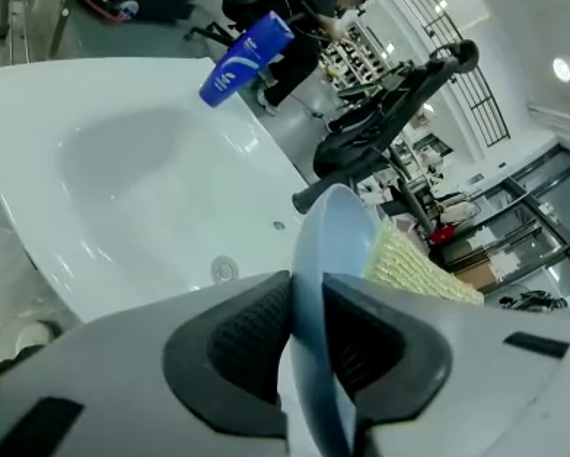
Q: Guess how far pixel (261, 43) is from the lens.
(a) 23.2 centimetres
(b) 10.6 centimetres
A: a
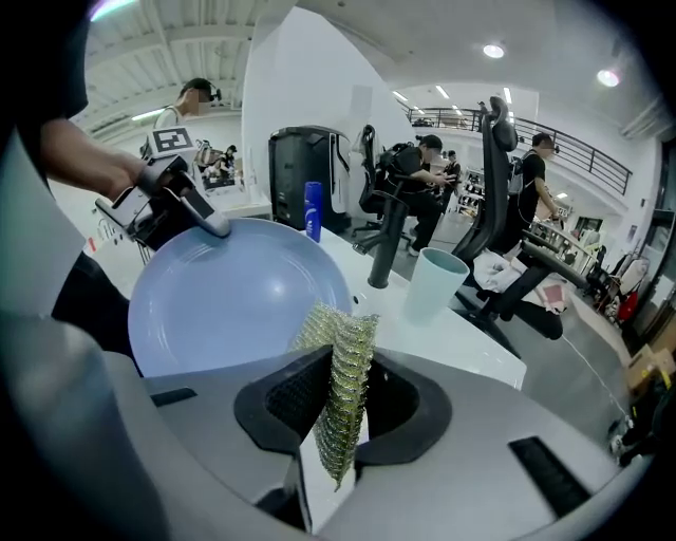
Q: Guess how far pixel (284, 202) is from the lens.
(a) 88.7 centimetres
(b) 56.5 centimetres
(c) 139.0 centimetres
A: c
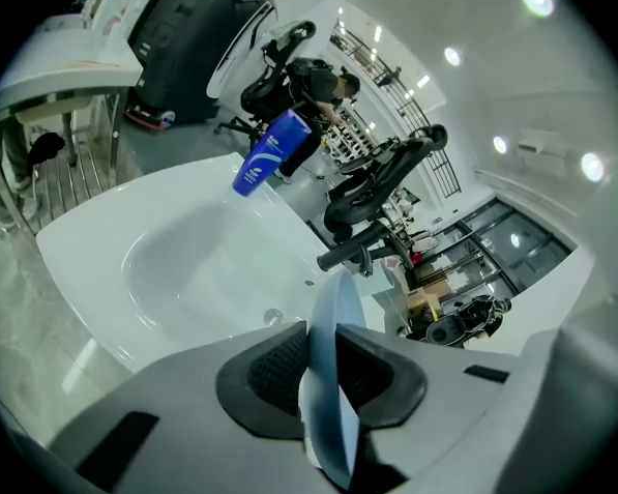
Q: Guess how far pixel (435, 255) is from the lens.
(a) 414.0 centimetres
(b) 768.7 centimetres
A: a
